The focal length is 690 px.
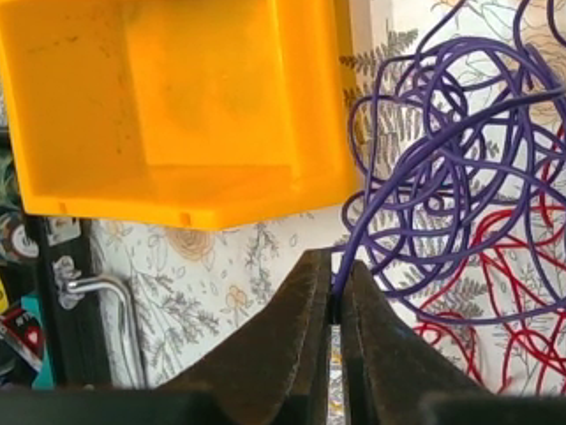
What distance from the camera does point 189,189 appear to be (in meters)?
0.347

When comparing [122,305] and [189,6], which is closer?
[189,6]

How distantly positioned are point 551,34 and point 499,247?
96mm

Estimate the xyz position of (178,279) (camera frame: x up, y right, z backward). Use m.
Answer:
(-0.042, -0.065, -0.448)

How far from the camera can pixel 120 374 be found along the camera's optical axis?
1.683 ft

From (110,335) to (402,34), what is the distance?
0.315 metres

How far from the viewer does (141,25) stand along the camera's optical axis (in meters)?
0.404

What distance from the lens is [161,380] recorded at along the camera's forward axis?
0.489m

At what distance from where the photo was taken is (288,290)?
4.71 inches

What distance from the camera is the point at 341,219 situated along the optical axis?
14.02 inches

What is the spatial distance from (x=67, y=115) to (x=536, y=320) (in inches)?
10.54

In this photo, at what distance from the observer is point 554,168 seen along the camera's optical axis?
0.905 feet

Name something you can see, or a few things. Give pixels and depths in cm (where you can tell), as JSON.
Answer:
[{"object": "purple cable", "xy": [517, 138]}, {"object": "yellow bin", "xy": [171, 76], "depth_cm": 39.9}]

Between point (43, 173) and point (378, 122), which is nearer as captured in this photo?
point (378, 122)

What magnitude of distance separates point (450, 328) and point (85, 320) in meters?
0.269

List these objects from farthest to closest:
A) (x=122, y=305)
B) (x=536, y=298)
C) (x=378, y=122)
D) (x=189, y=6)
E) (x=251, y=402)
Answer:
(x=122, y=305) → (x=189, y=6) → (x=378, y=122) → (x=536, y=298) → (x=251, y=402)

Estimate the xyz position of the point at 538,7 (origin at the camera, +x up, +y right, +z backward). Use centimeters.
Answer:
(8.2, 10.3, -26.7)

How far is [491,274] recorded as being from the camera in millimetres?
312
